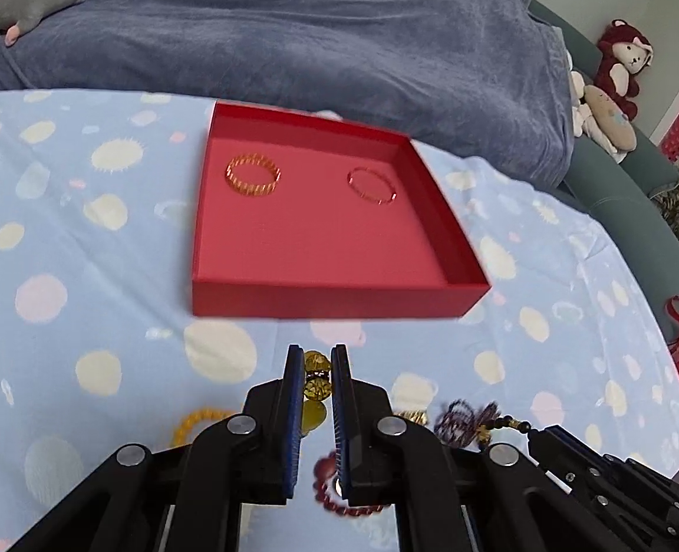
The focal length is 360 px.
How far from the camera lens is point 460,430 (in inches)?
10.03

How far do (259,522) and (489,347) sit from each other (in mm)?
249

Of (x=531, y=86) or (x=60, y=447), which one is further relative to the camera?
(x=531, y=86)

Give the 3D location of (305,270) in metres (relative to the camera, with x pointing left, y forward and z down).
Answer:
(0.029, 0.306, -0.004)

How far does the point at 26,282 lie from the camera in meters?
0.205

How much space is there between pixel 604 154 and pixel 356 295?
1.726 m

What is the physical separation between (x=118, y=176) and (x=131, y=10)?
2.950 ft

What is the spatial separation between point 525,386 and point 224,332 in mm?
274

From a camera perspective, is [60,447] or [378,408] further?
[60,447]

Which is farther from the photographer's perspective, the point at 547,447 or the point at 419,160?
the point at 419,160

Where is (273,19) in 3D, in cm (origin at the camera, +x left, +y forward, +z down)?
(18.8, 87.7, -76.8)

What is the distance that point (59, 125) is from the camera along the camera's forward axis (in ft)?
1.041

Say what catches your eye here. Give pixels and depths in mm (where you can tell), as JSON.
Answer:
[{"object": "thin red bangle", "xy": [371, 184]}, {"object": "gold bangle", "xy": [254, 176]}, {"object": "red tray", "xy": [327, 299], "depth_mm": 256}]

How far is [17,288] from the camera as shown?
198 mm

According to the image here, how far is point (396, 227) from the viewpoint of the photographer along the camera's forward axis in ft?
1.252

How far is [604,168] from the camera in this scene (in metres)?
1.142

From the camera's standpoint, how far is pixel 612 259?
55.9cm

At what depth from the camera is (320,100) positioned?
0.834 m
